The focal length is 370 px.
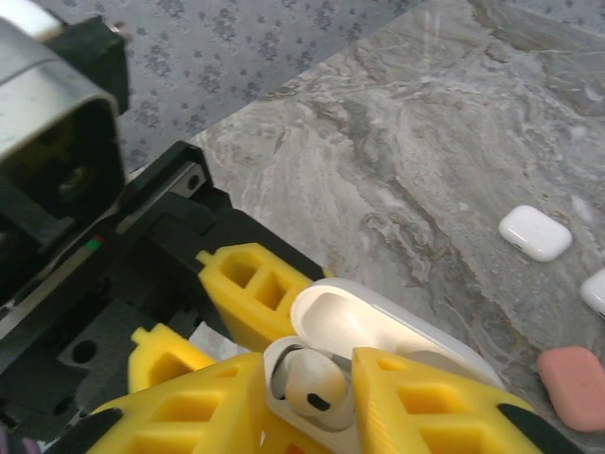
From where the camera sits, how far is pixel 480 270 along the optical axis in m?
0.367

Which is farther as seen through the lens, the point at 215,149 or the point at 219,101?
the point at 219,101

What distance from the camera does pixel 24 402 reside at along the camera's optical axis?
99 millimetres

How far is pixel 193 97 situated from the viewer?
0.614 m

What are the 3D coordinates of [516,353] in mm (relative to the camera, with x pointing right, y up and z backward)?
(186, -110, -320)

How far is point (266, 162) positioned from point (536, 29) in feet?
1.482

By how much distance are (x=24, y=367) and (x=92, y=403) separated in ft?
0.075

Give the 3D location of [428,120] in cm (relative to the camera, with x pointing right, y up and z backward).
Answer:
(16.7, 14.3, -49.3)

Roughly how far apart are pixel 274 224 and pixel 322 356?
1.183ft

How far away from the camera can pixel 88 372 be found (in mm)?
93

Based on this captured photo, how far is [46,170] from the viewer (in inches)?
2.44

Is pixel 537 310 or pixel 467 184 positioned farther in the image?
pixel 467 184

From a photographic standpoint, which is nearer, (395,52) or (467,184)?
(467,184)

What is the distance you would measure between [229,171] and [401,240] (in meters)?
0.260

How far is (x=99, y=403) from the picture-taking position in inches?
3.45

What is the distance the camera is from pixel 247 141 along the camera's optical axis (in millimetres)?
550

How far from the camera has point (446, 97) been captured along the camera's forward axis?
50.8cm

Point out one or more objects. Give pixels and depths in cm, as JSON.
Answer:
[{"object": "pink case", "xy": [572, 386], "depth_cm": 28.1}, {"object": "closed white case", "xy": [535, 233], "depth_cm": 35.5}]
